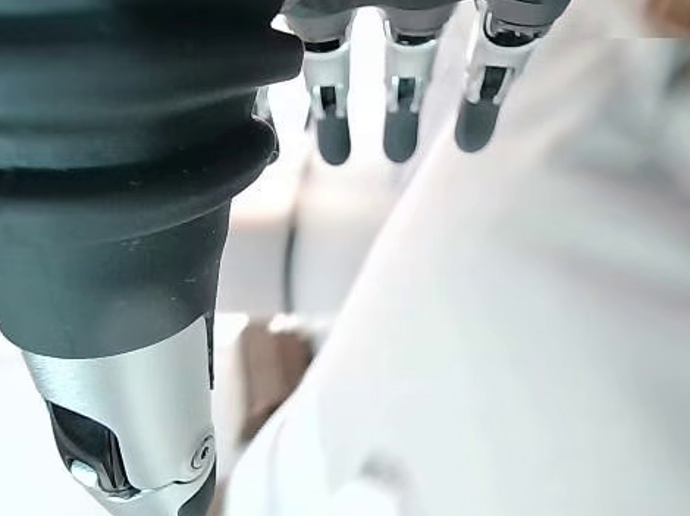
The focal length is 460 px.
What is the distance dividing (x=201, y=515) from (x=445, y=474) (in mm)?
312

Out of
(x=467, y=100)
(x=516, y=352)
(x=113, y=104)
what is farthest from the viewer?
(x=516, y=352)

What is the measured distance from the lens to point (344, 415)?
502 millimetres

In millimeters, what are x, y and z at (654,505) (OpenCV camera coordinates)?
(181, 145, 269)

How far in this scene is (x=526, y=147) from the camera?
1.492 ft

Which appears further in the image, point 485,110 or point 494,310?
point 494,310

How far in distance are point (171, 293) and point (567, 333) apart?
0.336 m

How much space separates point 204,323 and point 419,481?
364mm

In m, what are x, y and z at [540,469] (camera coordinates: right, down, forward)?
(0.132, 0.142, 0.308)

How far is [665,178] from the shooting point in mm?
419

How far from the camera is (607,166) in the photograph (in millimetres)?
441

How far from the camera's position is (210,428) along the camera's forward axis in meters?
0.095

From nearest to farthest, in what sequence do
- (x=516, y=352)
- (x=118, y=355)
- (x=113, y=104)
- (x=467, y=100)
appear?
(x=113, y=104)
(x=118, y=355)
(x=467, y=100)
(x=516, y=352)

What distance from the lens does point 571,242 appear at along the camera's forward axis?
0.390 metres

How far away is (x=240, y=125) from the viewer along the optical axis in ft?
0.218

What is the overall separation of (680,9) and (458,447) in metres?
0.519

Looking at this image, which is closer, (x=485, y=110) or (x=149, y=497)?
(x=149, y=497)

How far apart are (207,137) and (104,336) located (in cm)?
3.3

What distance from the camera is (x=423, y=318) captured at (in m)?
0.431

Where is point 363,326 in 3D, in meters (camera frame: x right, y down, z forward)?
(0.022, 0.077, 0.515)

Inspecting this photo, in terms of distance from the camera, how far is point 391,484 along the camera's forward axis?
413mm

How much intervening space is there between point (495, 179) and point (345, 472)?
1.109 ft

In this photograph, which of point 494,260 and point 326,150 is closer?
point 326,150
